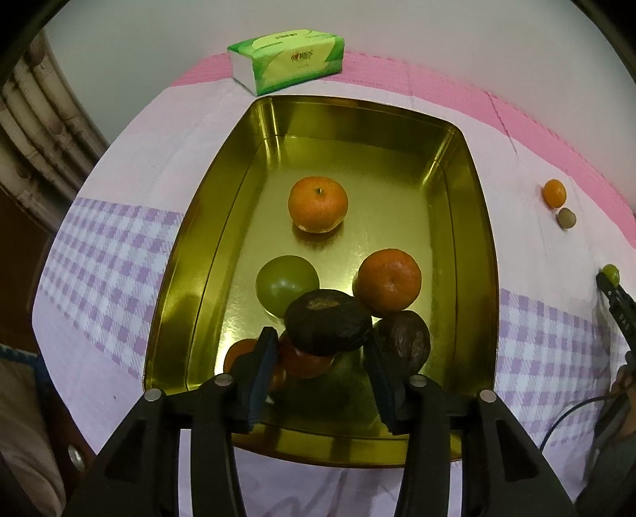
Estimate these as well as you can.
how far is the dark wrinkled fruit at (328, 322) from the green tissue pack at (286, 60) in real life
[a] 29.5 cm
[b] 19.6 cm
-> [a]
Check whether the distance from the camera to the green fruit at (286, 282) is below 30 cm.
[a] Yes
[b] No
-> [a]
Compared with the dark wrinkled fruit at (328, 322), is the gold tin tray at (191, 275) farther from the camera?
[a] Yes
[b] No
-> [a]
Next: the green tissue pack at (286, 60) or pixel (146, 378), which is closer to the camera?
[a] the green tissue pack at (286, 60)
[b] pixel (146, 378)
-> [b]
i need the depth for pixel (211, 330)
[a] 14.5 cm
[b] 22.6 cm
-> [a]
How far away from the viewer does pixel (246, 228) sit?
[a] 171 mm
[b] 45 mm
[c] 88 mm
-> [a]
